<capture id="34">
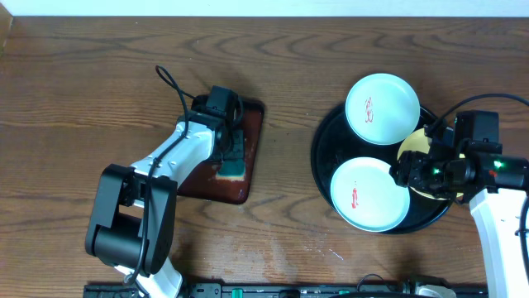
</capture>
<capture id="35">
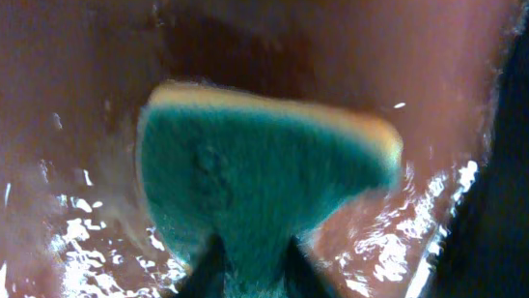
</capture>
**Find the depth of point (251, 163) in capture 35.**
8.0 centimetres

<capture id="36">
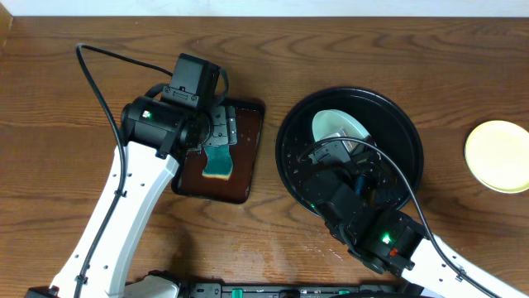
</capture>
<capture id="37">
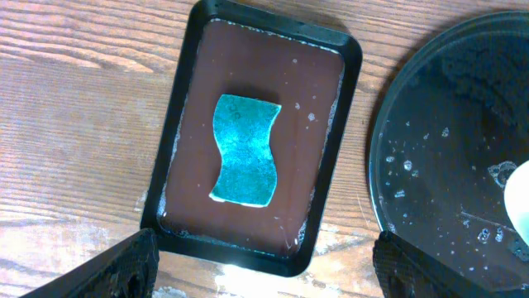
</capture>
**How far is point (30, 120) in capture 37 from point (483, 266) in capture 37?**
58.2 centimetres

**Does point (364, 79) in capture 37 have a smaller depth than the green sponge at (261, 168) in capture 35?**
No

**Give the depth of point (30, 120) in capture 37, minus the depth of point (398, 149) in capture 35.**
21.1 centimetres

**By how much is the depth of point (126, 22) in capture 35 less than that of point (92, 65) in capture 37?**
22.9 centimetres

